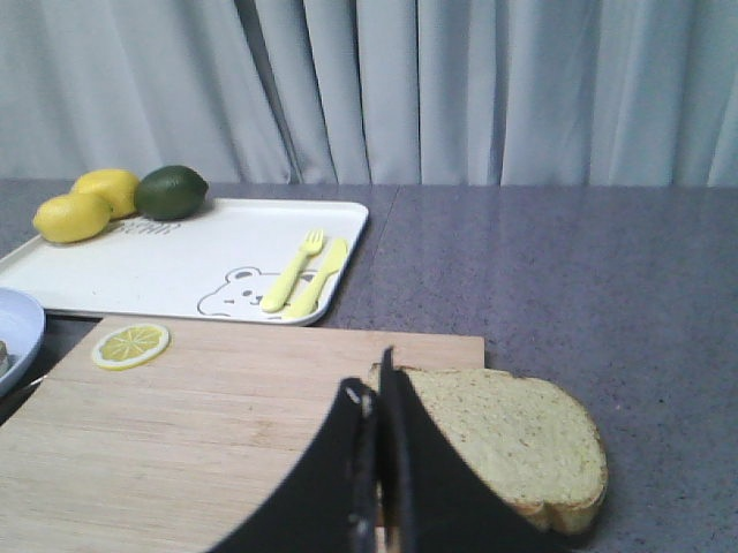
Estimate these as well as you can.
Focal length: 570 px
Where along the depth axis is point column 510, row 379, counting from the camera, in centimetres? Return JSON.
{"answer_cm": 37.9}

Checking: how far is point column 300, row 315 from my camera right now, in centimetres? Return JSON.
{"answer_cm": 49.9}

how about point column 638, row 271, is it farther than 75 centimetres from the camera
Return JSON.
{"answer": false}

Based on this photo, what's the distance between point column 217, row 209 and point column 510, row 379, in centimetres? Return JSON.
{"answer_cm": 48.9}

